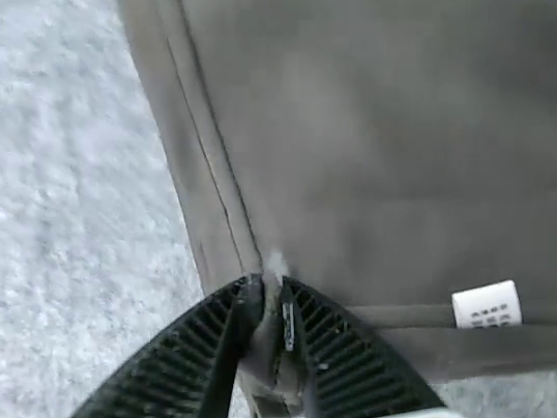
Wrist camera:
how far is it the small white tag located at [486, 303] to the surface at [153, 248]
distance from the small white tag located at [486, 303] to the surface at [153, 248] is roughly 113 millimeters

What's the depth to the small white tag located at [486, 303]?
The distance between the lens and the small white tag located at [486, 303] is 152 millimeters.

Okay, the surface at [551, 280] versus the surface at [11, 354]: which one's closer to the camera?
Of the surface at [551, 280] and the surface at [11, 354], the lower depth value goes to the surface at [551, 280].

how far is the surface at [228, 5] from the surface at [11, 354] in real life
Measured in 3D, the distance from the surface at [11, 354] to the surface at [228, 5] is 145 millimeters.

